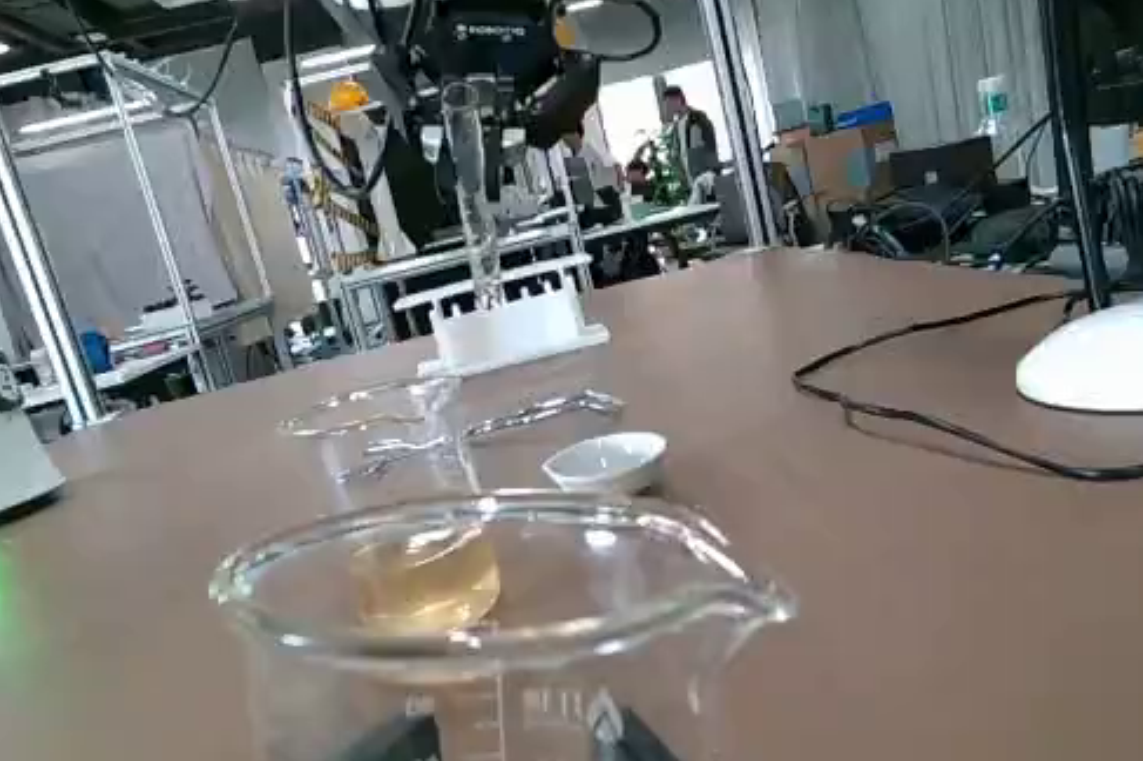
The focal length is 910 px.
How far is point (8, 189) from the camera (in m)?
1.402
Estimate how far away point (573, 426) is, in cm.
66.7
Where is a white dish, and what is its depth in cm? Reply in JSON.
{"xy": [609, 463], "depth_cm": 49.3}
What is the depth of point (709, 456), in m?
0.530
